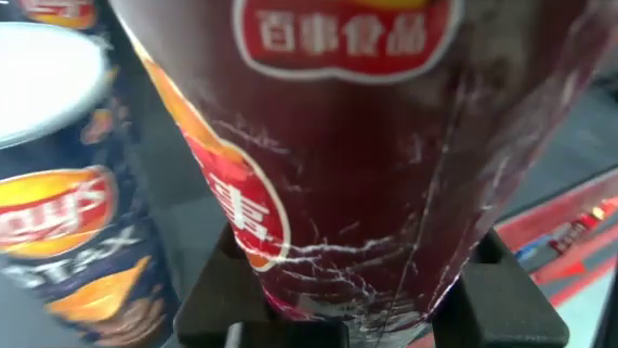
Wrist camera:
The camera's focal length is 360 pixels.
The camera's distance to the spot at (162, 194) comes out to 329 mm.
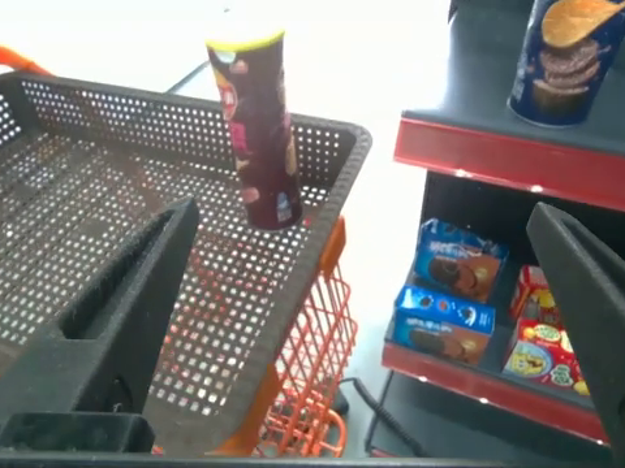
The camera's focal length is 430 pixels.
The camera's distance to the maroon can at (259, 130) comes out to 363 mm.
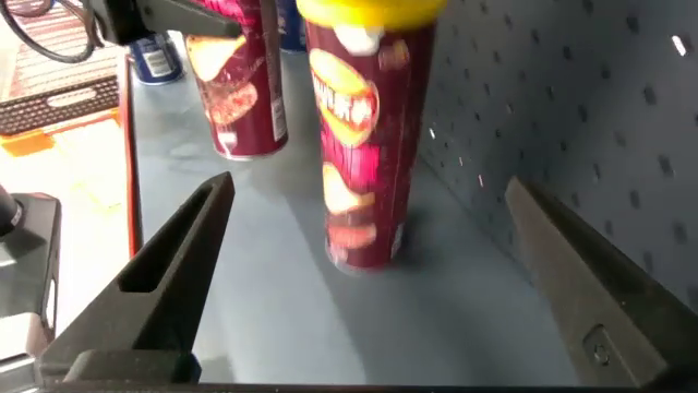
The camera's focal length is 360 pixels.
The camera's distance to the spot at (485, 257) comes out to 336 mm.
